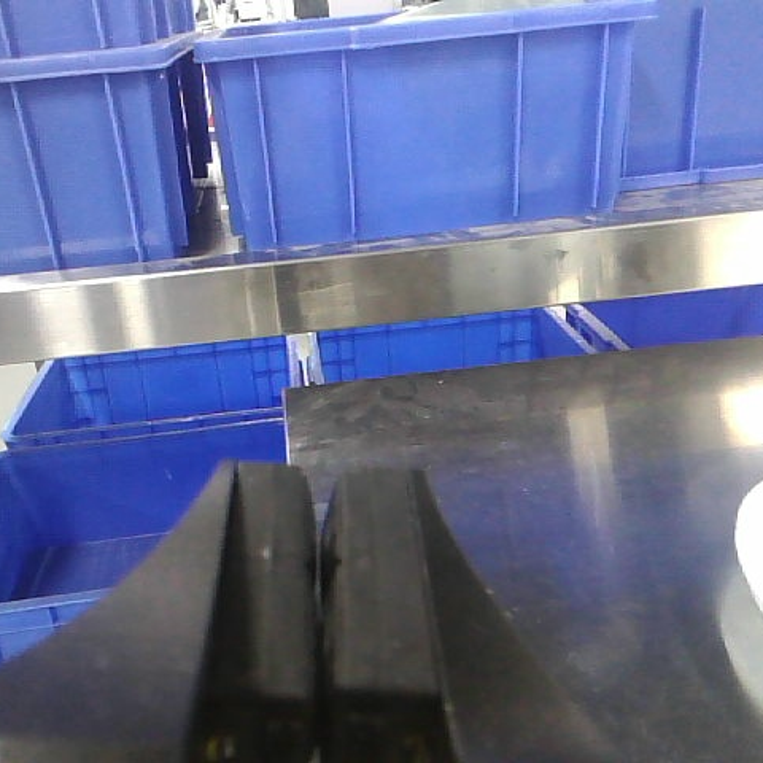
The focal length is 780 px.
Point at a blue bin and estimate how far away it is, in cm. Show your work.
Position in the image: (367, 127)
Endpoints: (217, 140), (626, 106)
Apparent size = √((626 - 217)² + (140 - 106)²) = 410 px
Real size ≈ 32.6 cm
Distance from the camera = focal length × real size / apparent size = 780 × 32.6 / 410 = 62.0 cm
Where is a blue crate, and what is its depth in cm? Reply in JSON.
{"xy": [53, 523], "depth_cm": 117.6}
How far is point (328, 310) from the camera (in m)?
0.614
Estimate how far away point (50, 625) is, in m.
0.851
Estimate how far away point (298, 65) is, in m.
0.596
